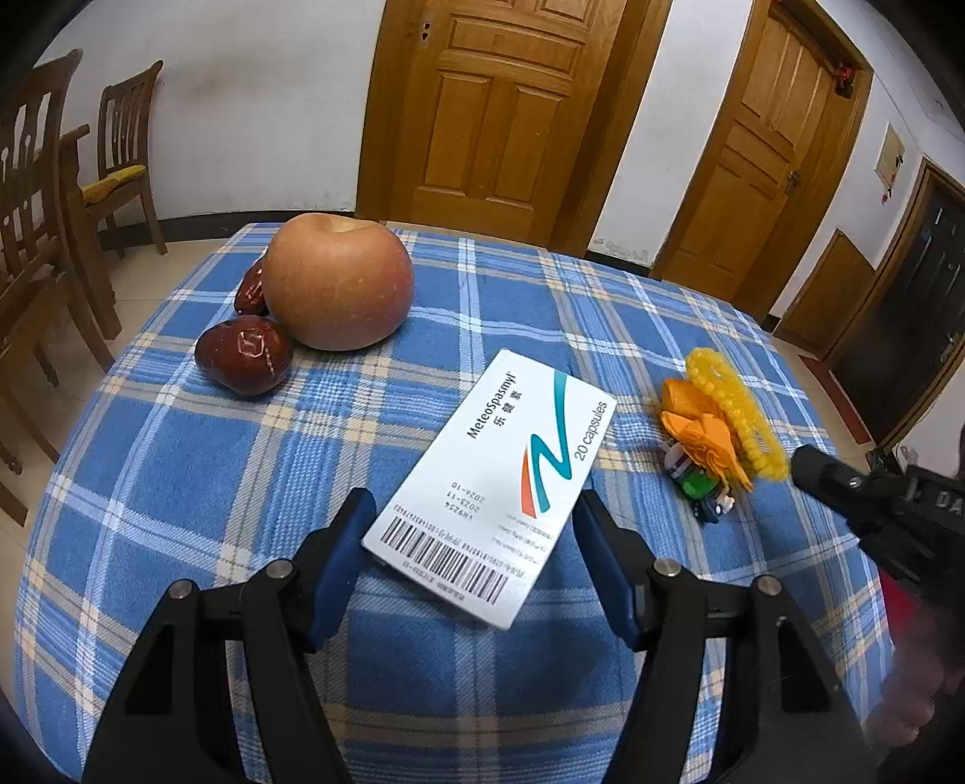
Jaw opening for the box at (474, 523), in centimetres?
The breadth of the box at (474, 523) is about 4.7cm.
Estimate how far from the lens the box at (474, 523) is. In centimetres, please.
The z-distance from the camera to the box at (474, 523) is 10.0cm.
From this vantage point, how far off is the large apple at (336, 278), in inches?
The distance between the lens and the large apple at (336, 278) is 5.5in.
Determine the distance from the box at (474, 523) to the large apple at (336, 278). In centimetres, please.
The large apple at (336, 278) lies at a distance from the box at (474, 523) of about 10.9cm.
